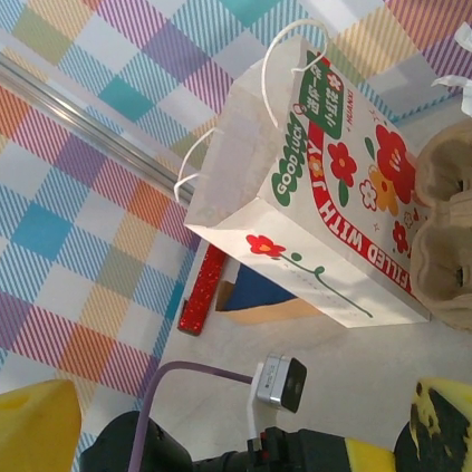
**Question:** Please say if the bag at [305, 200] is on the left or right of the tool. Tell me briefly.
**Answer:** Aligning the TCP with the bag at [305, 200] requires a shift to the right.

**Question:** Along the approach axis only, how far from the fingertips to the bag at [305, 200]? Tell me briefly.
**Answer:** Looking down the gripper's axis, the fingertips are behind the bag at [305, 200] by 28.2 cm.

